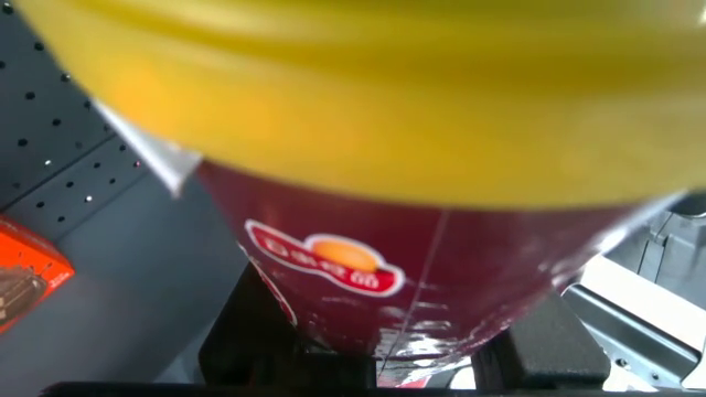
Q1. Find the depth of the spot at (610, 287).
A1. 420 mm

Q2. How far do you reckon the spot at (595, 313) is from the spot at (126, 318)?
A2. 474 mm

Q3. Estimate depth: the spot at (10, 258).
A3. 238 mm

Q4. From this vantage point, how far off is the spot at (41, 175)?
A4. 266 mm

